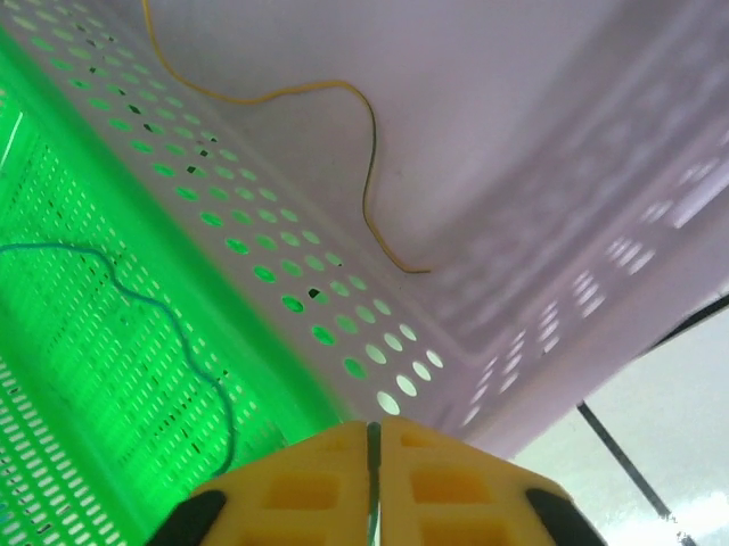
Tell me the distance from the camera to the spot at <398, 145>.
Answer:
19.8 cm.
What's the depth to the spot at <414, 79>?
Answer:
19.2 cm.
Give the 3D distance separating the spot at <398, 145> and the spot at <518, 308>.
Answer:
8.7 cm.
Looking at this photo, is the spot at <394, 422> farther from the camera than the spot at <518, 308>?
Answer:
No.
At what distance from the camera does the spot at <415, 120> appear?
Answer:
19.4 cm.
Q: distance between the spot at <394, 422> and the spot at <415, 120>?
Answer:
14.5 cm.
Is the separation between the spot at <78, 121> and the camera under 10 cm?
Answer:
No.
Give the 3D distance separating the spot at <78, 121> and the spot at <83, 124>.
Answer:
0.2 cm.
